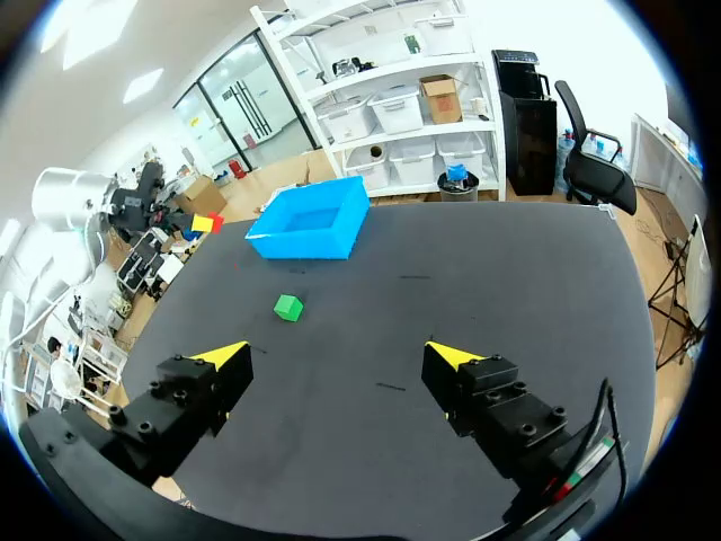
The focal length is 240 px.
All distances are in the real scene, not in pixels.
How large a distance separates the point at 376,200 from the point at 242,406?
1673 mm

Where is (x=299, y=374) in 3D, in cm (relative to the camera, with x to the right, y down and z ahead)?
(-6.6, 15.3, 29.8)

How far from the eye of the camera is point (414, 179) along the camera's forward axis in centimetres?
147.9

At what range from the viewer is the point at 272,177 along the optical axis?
3.15 m

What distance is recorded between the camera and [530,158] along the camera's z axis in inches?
42.62

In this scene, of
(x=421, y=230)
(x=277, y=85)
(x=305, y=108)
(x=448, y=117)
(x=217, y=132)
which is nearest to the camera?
(x=421, y=230)

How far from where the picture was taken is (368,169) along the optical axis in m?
1.53

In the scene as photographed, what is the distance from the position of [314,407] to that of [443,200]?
1.34 meters

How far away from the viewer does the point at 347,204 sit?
0.41 meters

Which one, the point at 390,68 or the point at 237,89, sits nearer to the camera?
the point at 390,68

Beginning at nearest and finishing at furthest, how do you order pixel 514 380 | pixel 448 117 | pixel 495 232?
pixel 514 380, pixel 495 232, pixel 448 117

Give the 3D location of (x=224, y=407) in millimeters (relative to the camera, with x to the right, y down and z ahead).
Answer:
(-49, 57, 72)

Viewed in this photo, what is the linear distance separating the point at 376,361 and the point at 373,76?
1401mm

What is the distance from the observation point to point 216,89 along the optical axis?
273.1cm

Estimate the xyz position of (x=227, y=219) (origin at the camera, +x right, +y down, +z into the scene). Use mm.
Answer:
(-1567, -575, 2792)

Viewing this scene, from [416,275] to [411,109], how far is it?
114.6cm

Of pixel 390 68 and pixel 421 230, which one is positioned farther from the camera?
pixel 390 68

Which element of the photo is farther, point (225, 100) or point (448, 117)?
point (225, 100)

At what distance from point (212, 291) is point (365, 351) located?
0.42 m

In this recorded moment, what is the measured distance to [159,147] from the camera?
3.05 m

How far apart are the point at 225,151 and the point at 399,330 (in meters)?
4.69

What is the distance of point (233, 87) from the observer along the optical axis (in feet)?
8.89

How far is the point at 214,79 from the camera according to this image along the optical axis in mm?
2578
